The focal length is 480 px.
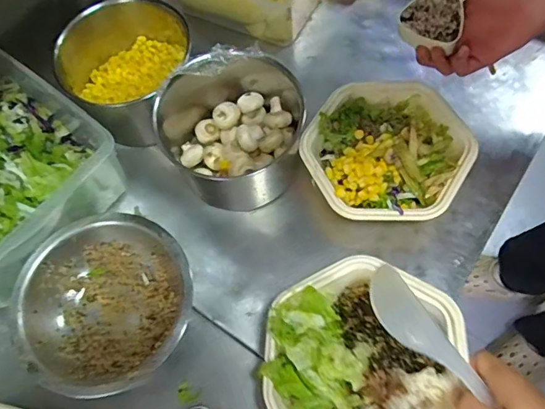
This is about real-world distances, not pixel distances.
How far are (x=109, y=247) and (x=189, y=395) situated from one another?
20.1cm

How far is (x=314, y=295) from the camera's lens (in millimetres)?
498

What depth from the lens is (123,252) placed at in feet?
1.946

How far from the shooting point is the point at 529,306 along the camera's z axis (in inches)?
50.03

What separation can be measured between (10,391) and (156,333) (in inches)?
7.51

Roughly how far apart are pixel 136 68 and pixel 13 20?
0.220 m

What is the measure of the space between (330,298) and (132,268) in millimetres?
247

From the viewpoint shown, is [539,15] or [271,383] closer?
[271,383]

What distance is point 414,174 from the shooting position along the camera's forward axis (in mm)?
562

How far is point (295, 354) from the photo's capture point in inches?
18.46

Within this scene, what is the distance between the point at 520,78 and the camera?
0.671 metres

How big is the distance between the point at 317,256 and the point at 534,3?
0.372m

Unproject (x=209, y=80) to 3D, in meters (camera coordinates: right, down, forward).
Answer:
(-0.077, -0.151, 0.583)

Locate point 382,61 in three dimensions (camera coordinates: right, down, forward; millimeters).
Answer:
(159, -206, 694)

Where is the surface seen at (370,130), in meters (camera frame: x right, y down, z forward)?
(0.123, -0.092, 0.602)

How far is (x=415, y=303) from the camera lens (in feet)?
1.528

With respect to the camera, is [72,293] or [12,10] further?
[12,10]

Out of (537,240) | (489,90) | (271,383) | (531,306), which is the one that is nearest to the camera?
(271,383)

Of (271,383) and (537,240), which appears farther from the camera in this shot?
(537,240)

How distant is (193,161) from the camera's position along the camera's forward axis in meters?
0.623

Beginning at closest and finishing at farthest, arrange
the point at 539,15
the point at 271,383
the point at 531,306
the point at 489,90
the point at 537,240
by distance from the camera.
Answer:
the point at 271,383 → the point at 539,15 → the point at 489,90 → the point at 537,240 → the point at 531,306

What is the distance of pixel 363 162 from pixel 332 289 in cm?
15.1

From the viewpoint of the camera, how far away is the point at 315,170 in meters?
0.580
